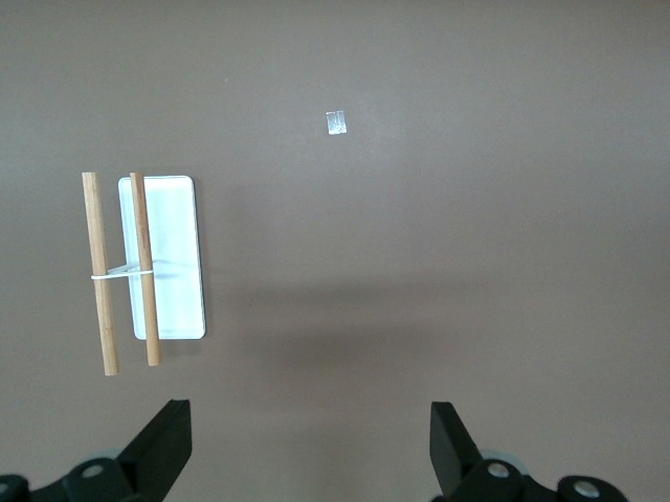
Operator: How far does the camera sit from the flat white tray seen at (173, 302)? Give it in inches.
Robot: Roughly 23.7 in from the viewpoint.
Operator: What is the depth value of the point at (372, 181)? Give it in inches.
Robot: About 22.7 in.
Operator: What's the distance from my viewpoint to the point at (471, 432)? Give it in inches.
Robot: Approximately 24.7 in.
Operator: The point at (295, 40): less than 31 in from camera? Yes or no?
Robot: Yes.
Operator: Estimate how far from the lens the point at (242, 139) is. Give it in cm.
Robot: Maybe 57.1 cm.
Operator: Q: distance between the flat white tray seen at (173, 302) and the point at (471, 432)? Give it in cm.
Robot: Approximately 49.8 cm.
